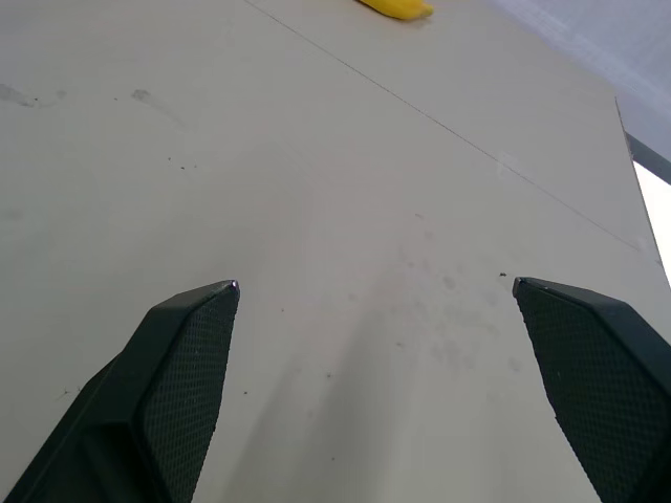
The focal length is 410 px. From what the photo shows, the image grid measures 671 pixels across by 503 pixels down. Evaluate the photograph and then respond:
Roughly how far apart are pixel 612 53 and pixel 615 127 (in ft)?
0.968

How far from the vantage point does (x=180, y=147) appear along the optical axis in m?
0.189

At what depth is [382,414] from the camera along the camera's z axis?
152 millimetres

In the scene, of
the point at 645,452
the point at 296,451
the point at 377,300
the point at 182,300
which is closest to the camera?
the point at 645,452

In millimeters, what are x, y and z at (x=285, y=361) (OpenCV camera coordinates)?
(-18, 41, 149)

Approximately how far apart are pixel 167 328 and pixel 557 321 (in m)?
0.076

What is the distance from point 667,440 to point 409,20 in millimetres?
451

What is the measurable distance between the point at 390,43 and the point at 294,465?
0.352 m

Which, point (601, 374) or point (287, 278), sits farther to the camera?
point (287, 278)

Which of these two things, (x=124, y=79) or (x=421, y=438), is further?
(x=124, y=79)

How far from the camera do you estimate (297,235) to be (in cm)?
18.7

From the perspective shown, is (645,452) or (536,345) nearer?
(645,452)

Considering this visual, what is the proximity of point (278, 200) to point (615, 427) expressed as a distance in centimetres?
15.6

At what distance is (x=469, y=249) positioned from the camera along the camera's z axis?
0.233 m

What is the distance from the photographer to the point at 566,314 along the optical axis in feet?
0.265

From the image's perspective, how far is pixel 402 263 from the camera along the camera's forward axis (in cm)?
20.4

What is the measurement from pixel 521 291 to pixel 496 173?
0.224 metres

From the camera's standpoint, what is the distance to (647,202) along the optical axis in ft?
1.304

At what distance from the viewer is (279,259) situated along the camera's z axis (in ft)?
0.573

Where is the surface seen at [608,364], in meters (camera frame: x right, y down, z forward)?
(0.046, 0.019, 0.068)

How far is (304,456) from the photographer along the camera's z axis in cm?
13.2

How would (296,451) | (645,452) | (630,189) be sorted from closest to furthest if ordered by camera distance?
(645,452), (296,451), (630,189)

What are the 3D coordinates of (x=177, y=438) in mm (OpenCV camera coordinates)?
(-25, 31, 66)
